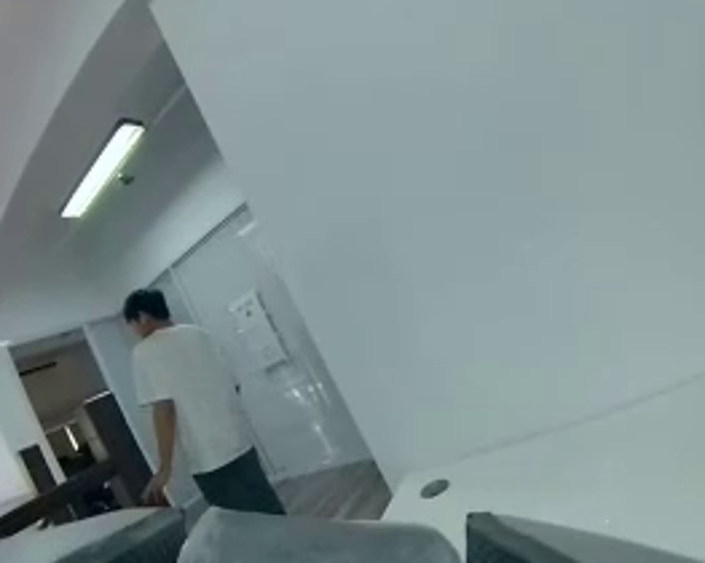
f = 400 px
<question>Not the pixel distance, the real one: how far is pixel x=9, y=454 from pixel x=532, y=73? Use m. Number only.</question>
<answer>5.00</answer>
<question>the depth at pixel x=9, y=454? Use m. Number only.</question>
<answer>3.10</answer>
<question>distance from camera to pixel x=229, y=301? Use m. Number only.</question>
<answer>3.88</answer>
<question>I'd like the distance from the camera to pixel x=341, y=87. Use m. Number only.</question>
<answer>0.79</answer>
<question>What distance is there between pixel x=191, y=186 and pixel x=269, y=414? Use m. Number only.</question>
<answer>2.41</answer>
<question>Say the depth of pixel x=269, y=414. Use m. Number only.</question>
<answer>3.99</answer>
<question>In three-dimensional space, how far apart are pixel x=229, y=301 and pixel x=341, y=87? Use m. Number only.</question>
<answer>3.36</answer>
